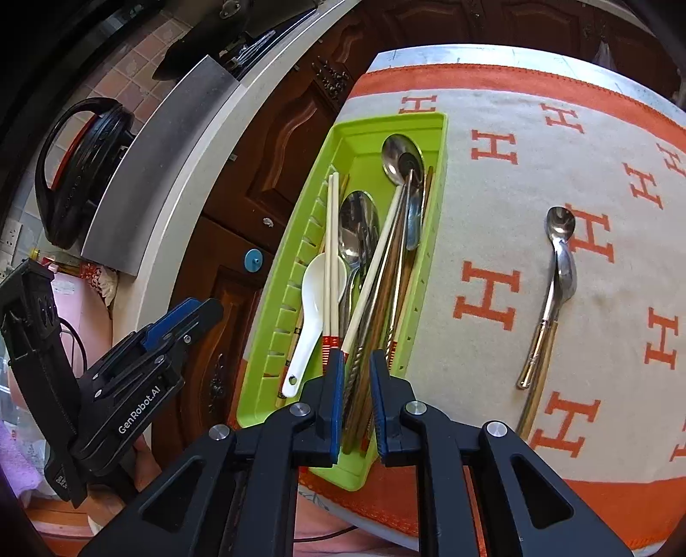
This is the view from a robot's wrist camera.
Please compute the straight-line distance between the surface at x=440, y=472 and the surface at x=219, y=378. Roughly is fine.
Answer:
41 centimeters.
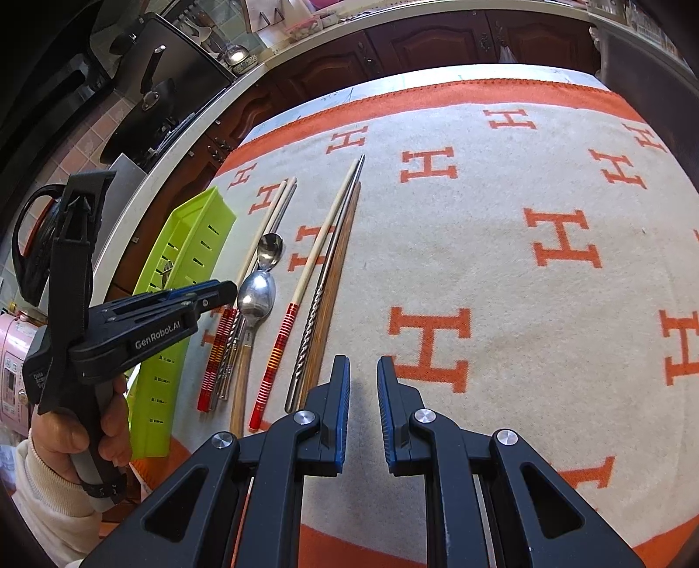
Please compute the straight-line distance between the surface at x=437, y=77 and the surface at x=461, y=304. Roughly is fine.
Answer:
36 centimeters.
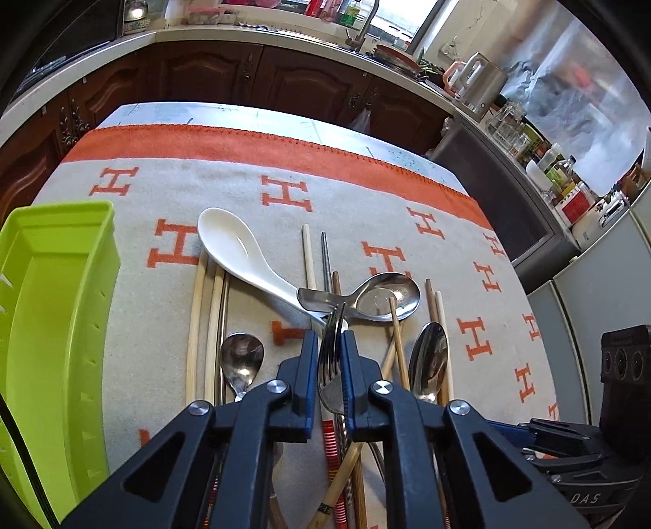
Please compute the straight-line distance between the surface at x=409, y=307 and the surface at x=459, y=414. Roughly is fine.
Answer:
14 centimeters.
